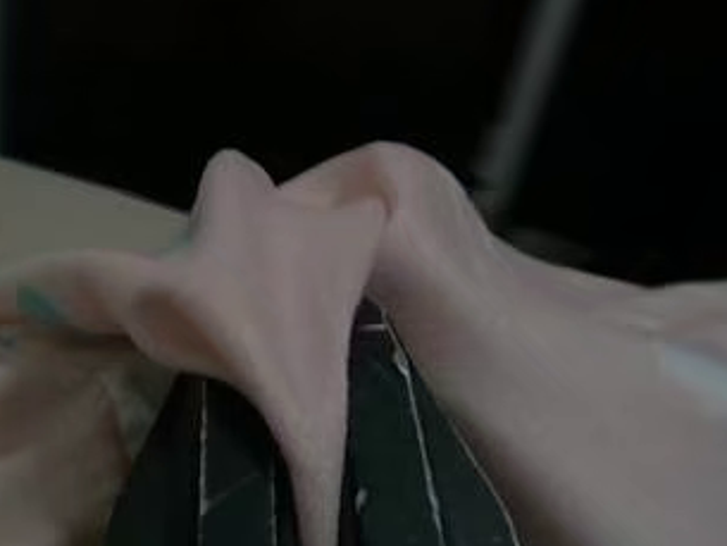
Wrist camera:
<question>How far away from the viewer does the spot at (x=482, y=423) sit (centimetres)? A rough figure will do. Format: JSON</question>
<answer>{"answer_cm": 10}</answer>
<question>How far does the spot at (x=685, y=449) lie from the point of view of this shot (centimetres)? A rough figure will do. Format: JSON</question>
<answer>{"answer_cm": 11}</answer>
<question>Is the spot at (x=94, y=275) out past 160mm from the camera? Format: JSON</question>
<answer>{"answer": false}</answer>
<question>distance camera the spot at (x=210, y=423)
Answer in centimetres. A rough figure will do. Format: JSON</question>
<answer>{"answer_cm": 8}</answer>
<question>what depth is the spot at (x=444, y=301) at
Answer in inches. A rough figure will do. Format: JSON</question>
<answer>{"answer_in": 4}</answer>
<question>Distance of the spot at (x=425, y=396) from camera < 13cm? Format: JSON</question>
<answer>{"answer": true}</answer>
